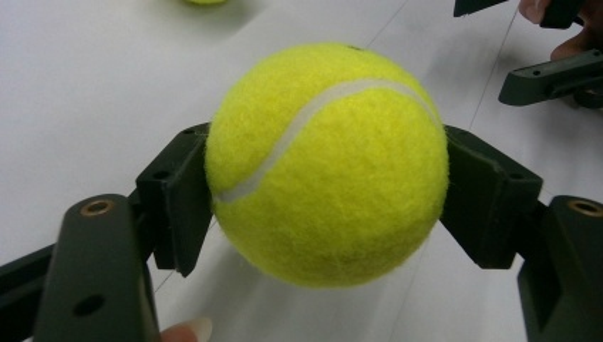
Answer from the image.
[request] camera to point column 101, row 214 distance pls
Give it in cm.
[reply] 6.9
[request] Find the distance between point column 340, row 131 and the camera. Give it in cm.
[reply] 6.6
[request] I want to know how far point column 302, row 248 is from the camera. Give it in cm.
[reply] 7.2
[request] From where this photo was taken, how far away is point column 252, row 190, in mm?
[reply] 73
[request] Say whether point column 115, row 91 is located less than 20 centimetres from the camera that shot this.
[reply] yes
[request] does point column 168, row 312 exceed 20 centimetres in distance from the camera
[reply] no
